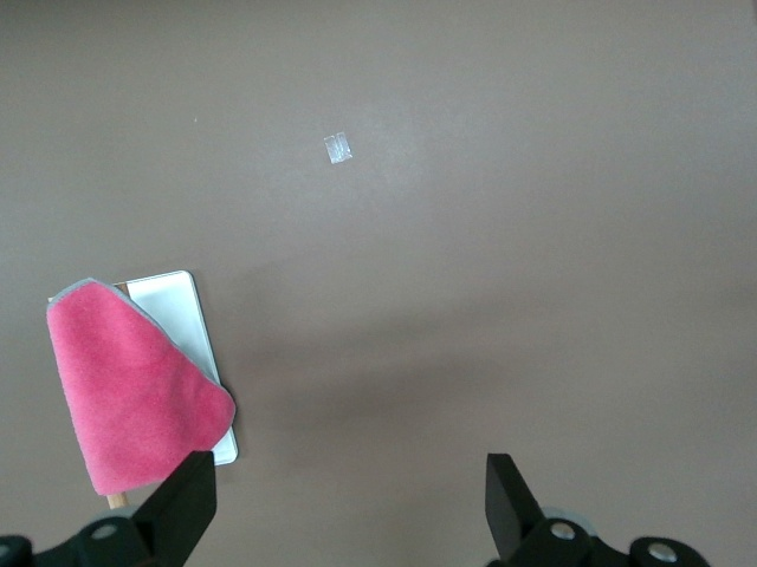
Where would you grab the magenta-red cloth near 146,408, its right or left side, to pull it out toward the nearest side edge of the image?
Left
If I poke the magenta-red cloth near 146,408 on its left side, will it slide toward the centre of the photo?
Yes
